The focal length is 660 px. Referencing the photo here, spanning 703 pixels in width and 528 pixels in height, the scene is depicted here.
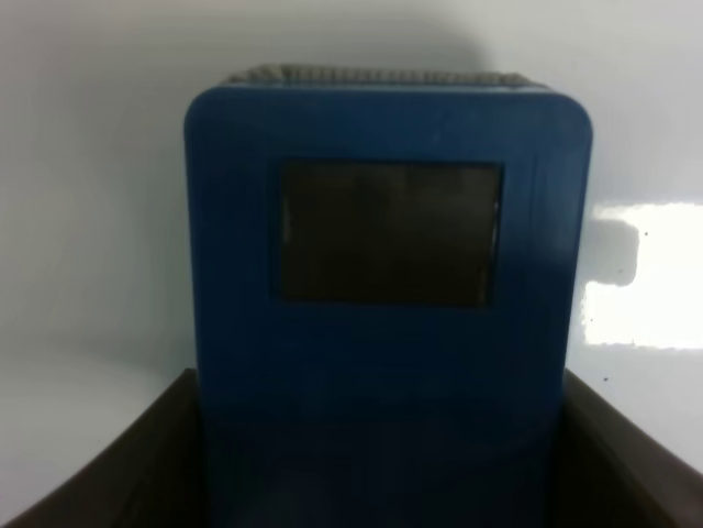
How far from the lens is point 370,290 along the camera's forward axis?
9.1 cm

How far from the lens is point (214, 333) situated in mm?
93

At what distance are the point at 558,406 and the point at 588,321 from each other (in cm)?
4.1

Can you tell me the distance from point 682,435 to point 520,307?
6.5cm

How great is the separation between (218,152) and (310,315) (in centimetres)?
2.5

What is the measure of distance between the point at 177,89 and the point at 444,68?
0.163 ft

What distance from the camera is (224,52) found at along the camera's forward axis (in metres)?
0.122

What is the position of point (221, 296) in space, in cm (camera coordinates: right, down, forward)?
(-1.8, 0.4, 9.2)

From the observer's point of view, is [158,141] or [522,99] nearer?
[522,99]

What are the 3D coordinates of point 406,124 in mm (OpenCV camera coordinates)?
(7, -18, 85)

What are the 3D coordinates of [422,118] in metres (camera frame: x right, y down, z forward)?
(0.009, -0.019, 0.085)

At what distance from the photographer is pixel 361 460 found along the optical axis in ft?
0.319

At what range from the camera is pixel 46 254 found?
13.5 cm

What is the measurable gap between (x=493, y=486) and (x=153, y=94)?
0.091 m

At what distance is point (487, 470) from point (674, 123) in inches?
2.72

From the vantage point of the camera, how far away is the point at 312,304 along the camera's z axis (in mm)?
91

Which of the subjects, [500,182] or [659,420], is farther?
[659,420]

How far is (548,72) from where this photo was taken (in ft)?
0.389

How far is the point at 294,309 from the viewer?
9.2cm

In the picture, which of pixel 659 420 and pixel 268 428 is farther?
pixel 659 420

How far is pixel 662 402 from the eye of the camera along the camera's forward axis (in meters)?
0.131
